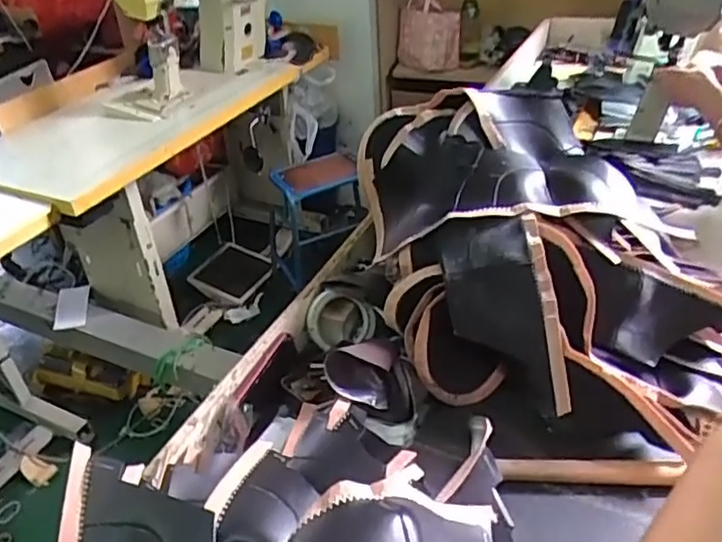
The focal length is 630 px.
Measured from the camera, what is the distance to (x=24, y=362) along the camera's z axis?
1.939 metres

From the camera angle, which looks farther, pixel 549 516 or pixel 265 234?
pixel 265 234

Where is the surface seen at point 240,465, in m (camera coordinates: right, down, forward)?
(-0.119, 0.193, 0.620)

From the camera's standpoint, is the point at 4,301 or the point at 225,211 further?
the point at 225,211

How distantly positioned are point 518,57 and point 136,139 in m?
1.226

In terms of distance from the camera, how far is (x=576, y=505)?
28.06 inches

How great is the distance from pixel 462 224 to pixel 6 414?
5.056 feet

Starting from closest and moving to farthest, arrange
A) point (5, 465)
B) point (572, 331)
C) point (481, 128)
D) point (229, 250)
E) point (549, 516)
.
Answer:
point (549, 516) < point (572, 331) < point (481, 128) < point (5, 465) < point (229, 250)

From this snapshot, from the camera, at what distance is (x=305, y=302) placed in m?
0.918

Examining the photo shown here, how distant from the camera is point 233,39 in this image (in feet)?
5.693

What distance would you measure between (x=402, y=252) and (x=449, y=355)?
0.484ft

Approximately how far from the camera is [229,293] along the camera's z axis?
7.018 feet

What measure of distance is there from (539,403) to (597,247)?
8.44 inches

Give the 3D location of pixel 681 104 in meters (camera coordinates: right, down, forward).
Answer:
(0.690, -0.359, 1.413)

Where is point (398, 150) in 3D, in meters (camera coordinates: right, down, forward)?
(0.052, -0.168, 0.884)

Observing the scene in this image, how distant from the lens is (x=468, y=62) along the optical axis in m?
2.405

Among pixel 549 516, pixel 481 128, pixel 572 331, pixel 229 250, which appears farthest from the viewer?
pixel 229 250

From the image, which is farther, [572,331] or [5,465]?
[5,465]

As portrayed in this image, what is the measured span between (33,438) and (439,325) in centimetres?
138.7

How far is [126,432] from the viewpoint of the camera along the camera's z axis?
174.3 cm

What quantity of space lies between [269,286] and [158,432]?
671 millimetres

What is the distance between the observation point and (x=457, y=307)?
2.580 feet

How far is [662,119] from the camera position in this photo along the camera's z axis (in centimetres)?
144.5
